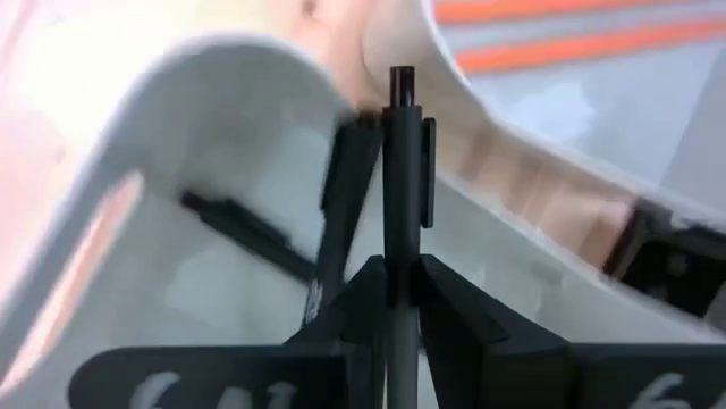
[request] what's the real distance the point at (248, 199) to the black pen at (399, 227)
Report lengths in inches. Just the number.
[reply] 3.1
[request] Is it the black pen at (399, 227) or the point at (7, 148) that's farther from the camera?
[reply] point at (7, 148)
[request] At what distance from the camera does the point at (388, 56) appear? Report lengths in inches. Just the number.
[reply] 5.8
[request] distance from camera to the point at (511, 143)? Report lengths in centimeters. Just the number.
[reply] 17.4
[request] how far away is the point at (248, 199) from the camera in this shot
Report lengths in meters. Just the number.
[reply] 0.151
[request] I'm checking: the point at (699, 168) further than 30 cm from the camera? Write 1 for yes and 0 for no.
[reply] 0
